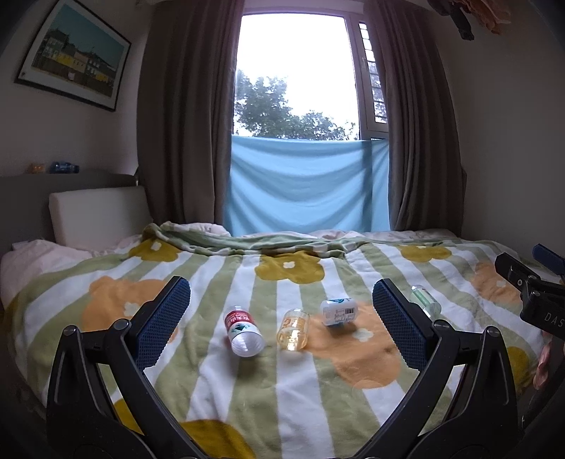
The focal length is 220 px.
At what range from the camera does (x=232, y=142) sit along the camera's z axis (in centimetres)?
128.2

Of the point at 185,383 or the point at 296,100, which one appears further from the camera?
the point at 296,100

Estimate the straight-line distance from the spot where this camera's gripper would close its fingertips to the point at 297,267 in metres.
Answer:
0.65

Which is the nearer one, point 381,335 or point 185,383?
point 185,383

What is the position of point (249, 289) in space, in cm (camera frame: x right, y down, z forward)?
(-9.7, 21.7, 61.7)

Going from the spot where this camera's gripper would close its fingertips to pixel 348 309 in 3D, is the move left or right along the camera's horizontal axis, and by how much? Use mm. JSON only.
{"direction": "right", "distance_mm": 148}

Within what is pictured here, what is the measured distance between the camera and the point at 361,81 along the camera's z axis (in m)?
1.25

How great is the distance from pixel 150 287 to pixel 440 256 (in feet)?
3.30

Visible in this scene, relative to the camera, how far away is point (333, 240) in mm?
971

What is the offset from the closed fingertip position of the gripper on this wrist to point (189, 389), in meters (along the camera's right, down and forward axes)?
(-0.151, 0.247, 0.116)

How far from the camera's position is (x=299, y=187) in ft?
4.45

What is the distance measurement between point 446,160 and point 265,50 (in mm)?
1469

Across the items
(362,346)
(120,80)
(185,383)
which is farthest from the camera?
(120,80)

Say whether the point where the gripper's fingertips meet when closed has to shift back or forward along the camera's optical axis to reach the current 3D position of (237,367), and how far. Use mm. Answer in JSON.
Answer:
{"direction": "forward", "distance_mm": 193}

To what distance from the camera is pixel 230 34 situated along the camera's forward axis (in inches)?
39.06

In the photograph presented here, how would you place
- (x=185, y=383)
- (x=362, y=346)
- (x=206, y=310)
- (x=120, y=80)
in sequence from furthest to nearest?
(x=120, y=80), (x=206, y=310), (x=362, y=346), (x=185, y=383)

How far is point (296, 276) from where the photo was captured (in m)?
0.71

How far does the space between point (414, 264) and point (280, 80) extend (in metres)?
1.33

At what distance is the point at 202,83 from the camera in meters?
1.01

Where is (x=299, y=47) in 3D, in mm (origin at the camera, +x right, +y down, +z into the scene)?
(126, -1223, 1224)

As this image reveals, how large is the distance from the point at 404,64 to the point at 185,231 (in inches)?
64.40

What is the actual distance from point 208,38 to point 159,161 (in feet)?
2.78

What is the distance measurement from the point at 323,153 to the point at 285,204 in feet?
1.34

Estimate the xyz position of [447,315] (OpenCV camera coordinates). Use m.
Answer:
(0.421, 0.254, 0.393)

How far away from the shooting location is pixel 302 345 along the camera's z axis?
37.0 cm

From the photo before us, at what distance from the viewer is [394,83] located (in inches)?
42.00
